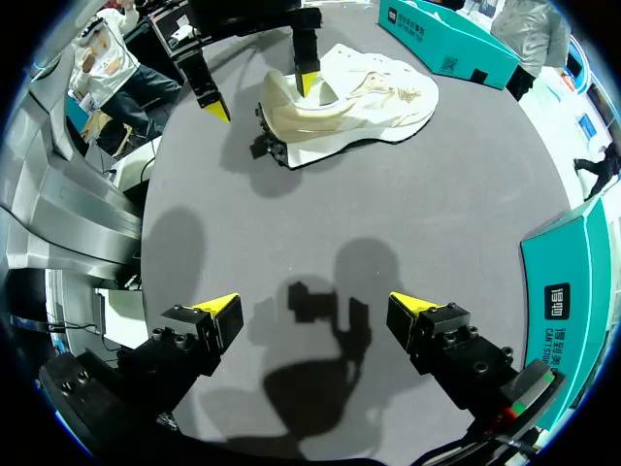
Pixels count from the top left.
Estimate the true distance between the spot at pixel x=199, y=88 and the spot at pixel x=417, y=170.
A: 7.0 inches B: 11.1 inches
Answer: B
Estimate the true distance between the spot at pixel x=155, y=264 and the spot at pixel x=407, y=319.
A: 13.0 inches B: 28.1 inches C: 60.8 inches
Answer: A
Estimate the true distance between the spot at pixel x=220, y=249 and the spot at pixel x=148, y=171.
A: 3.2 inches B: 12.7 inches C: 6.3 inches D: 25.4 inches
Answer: D
